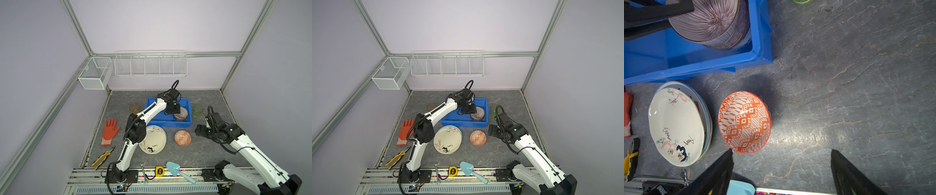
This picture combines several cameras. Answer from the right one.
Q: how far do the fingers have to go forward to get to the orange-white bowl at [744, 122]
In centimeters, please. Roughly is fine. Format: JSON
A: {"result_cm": 15}
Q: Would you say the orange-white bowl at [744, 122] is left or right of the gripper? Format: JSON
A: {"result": "left"}
